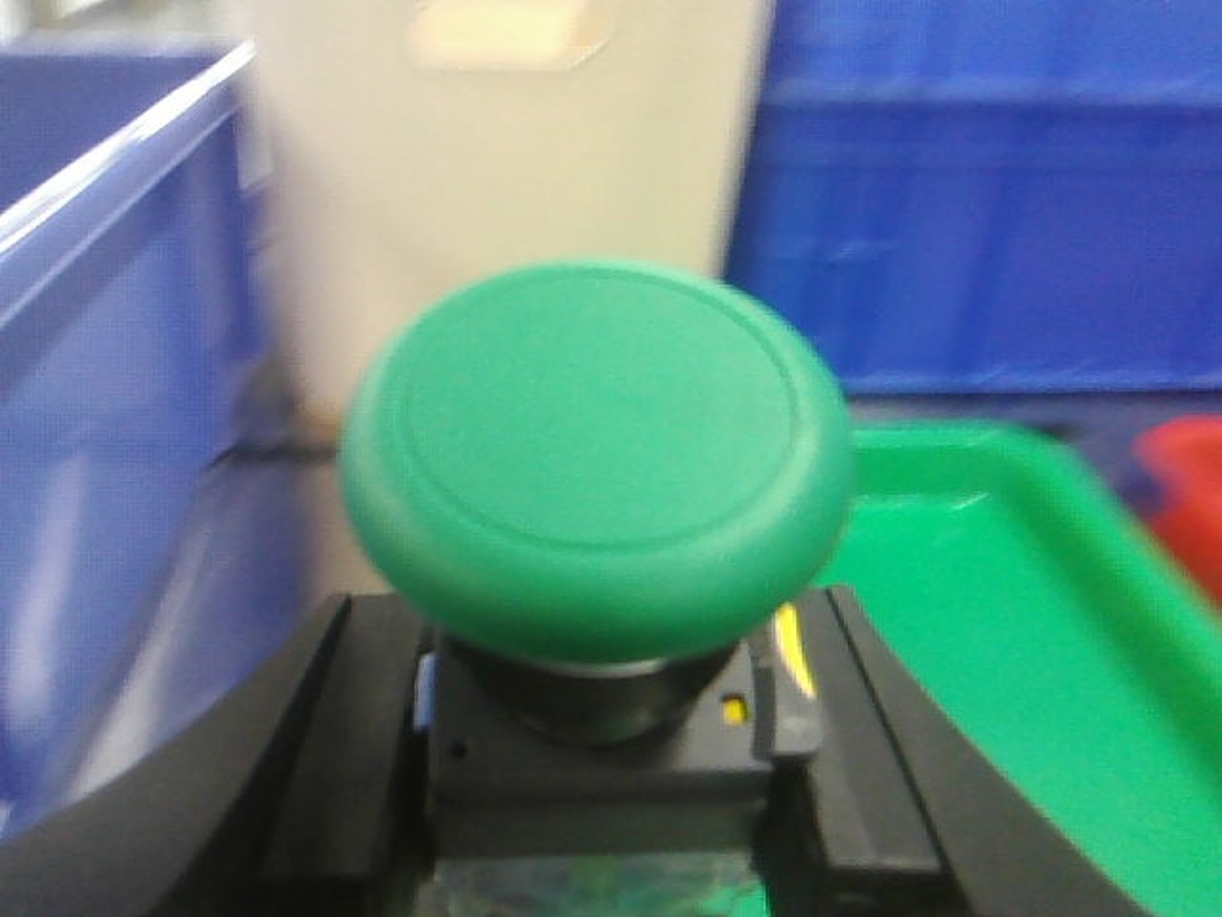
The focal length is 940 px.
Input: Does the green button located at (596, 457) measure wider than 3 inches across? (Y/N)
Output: N
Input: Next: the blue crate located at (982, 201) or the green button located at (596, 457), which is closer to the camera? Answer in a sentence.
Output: Between the blue crate located at (982, 201) and the green button located at (596, 457), the lens is nearest to the green button.
